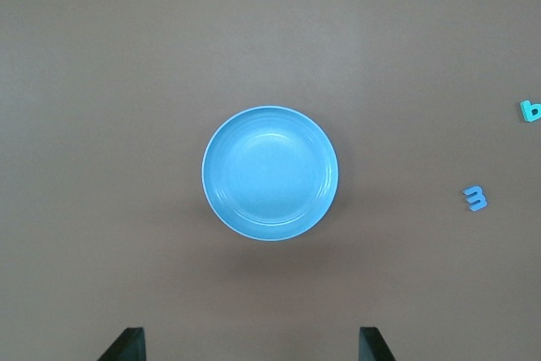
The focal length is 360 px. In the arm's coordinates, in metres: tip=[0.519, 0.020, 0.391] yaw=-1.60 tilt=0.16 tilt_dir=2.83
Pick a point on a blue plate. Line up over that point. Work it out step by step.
Blue plate: pixel (270, 163)
Going straight down, the gripper lands at: (280, 176)
Offset right in the picture ≈ -0.016 m
Offset up in the picture ≈ 0.019 m
Picture right, in the arm's axes = (cos(yaw), sin(yaw)) = (cos(-1.60), sin(-1.60)) = (-0.029, -1.000)
Picture up, in the arm's axes = (-sin(yaw), cos(yaw)) = (1.000, -0.029)
Move = offset right × picture right + offset up × picture up = -0.016 × (-0.029, -1.000) + 0.019 × (1.000, -0.029) = (0.019, 0.015) m
Target = tip + move = (0.519, 0.020) + (0.019, 0.015) = (0.538, 0.035) m
Length of the move = √(0.019² + 0.015²) = 0.024 m
Lined up to begin with (within 0.02 m)? 0.024 ≥ 0.02, so no
